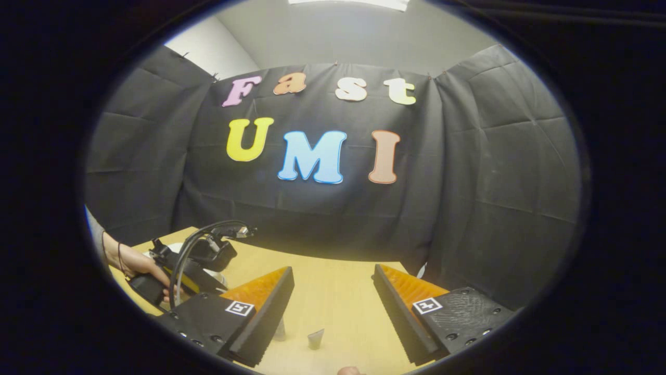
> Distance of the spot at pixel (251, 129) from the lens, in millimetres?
765 mm
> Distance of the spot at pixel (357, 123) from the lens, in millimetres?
737 mm
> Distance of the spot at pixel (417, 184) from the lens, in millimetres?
695 mm
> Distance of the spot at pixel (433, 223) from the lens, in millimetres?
674 mm
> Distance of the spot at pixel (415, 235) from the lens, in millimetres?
698 mm
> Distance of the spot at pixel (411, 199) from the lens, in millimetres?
704 mm
